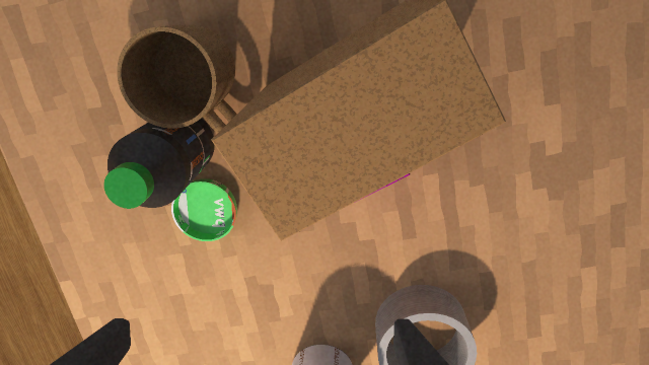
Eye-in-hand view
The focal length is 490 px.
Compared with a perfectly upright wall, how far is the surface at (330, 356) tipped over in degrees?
0
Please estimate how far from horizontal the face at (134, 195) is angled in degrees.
0
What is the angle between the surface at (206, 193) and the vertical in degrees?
90
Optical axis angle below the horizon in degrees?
70
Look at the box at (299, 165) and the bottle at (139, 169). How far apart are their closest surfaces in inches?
2.6
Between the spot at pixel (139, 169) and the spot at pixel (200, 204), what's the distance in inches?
5.2
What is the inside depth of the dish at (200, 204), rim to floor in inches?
0.4
